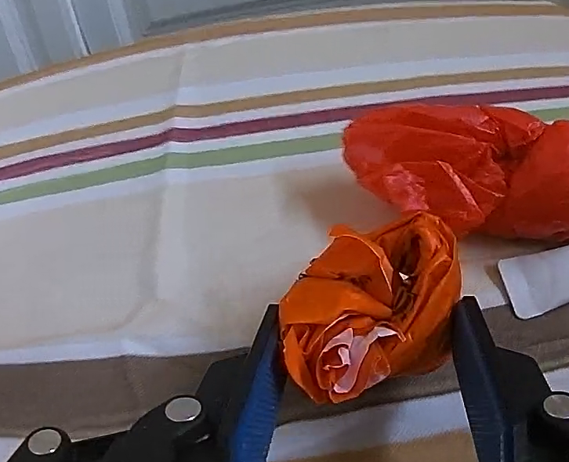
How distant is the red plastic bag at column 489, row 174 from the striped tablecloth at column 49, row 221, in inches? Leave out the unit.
7.4
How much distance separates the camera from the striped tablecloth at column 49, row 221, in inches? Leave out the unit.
8.0
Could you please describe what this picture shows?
A dark gripper is positioned around a crumpled orange plastic bundle on a striped cloth, with a red plastic bag and part of a white object nearby.
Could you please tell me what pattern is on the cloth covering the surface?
The cloth has a pattern of stripes in several colours on a pale background.
